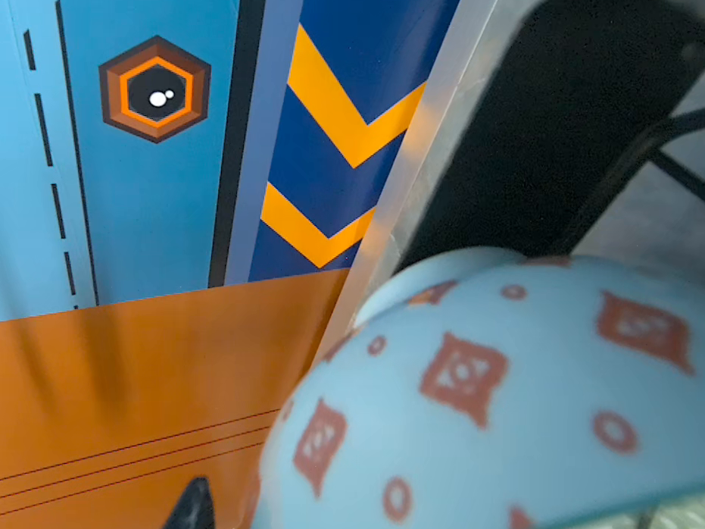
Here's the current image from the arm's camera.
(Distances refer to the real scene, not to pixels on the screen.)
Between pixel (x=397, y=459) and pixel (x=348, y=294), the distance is 290 mm.
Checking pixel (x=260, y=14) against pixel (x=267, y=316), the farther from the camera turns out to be pixel (x=267, y=316).
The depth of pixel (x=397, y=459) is 65 mm.
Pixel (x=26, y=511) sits 453 mm from the camera.
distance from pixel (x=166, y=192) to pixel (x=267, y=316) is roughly 144 mm
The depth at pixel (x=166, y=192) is 238 mm.
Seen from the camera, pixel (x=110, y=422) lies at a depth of 390 mm.
